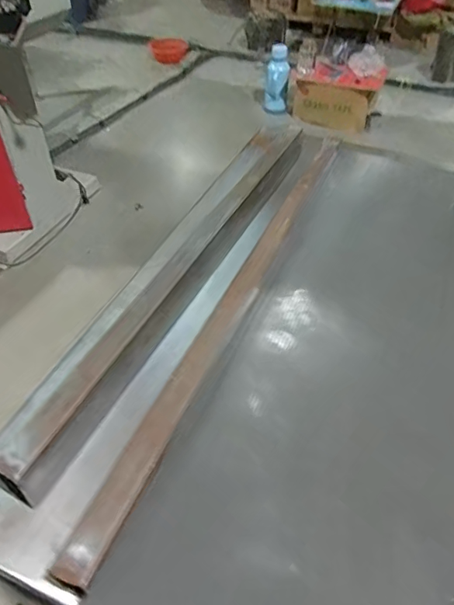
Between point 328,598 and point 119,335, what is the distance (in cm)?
39.8

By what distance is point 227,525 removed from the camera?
0.493 metres

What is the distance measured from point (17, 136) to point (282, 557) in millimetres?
2312

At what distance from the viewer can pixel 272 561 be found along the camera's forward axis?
47.1cm

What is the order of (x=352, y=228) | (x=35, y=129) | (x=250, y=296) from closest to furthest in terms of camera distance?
(x=250, y=296) → (x=352, y=228) → (x=35, y=129)

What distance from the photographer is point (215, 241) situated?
0.826 m

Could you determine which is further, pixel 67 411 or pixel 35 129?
pixel 35 129

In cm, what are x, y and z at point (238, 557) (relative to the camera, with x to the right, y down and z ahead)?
(1.2, 25.7, 47.3)

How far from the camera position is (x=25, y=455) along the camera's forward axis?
521 mm

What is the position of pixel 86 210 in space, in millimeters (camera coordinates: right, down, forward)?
(-788, -514, 2648)

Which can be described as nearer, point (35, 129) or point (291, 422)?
point (291, 422)

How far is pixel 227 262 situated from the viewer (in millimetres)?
902

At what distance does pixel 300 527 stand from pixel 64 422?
29.4cm

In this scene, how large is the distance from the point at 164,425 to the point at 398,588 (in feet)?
0.951

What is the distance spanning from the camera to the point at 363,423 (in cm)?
56.0

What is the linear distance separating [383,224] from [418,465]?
50.8 cm

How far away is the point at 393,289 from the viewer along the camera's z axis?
0.743 m

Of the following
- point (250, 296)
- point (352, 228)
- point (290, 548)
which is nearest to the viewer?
point (290, 548)

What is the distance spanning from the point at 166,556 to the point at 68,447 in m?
0.199

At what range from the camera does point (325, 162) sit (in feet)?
3.415

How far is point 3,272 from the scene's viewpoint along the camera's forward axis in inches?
86.31

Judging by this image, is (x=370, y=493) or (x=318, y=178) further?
(x=318, y=178)

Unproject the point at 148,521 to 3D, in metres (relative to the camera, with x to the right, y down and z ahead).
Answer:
(-0.081, 0.228, 0.488)
